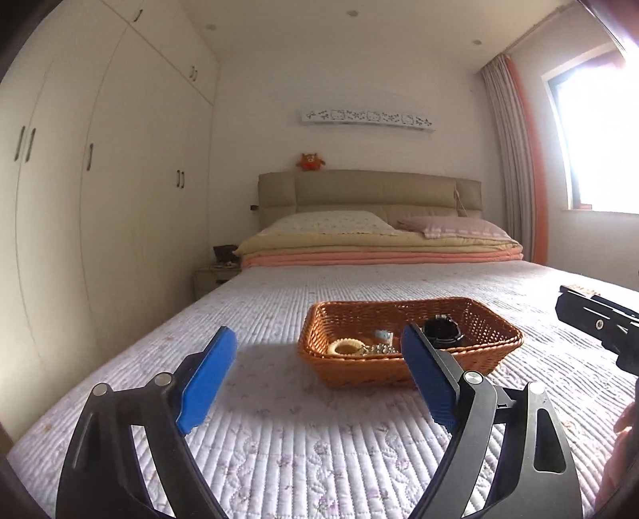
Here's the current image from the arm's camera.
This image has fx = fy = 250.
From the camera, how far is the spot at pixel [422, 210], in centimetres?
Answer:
Its depth is about 175.3 centimetres.
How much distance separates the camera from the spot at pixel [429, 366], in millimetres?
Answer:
Its depth is about 83 millimetres.
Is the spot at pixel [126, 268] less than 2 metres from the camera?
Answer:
yes
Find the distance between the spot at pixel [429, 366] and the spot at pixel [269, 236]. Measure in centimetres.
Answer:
The distance is about 118.4 centimetres.
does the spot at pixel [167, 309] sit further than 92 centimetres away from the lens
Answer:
yes
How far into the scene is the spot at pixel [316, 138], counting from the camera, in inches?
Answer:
Approximately 72.9 inches.
